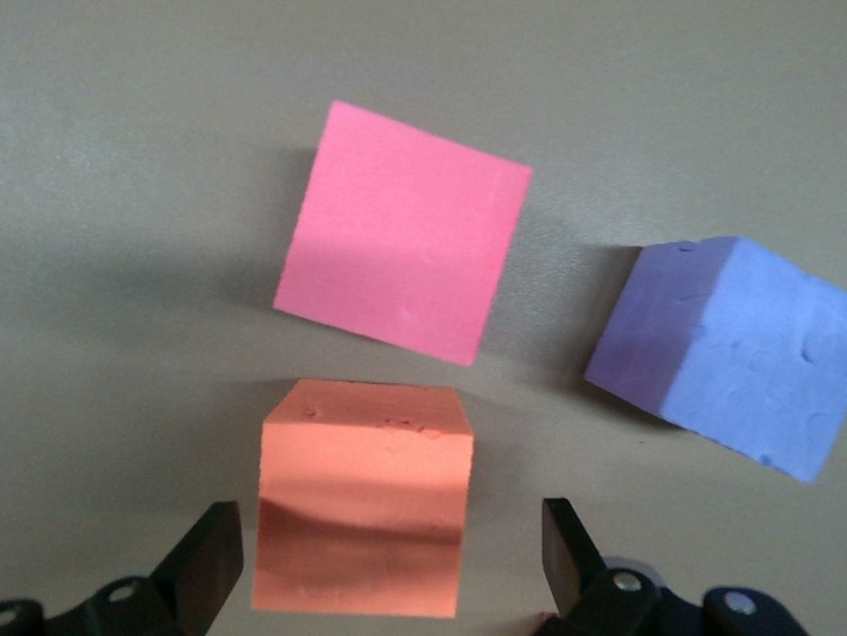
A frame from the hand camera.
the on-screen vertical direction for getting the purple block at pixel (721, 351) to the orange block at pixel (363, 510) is down
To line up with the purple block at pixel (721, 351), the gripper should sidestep right.
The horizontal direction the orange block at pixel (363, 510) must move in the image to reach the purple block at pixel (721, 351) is right.
